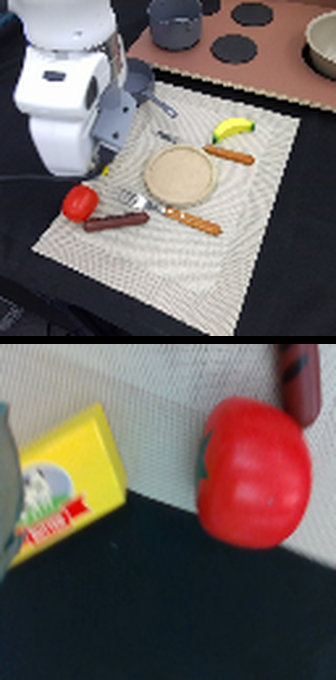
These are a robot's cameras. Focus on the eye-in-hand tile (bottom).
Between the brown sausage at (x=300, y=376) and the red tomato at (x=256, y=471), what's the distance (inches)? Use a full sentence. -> The distance of the brown sausage at (x=300, y=376) from the red tomato at (x=256, y=471) is about 1.7 in.
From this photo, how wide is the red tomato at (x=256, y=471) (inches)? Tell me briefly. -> Width-wise, the red tomato at (x=256, y=471) comes in at 2.0 in.
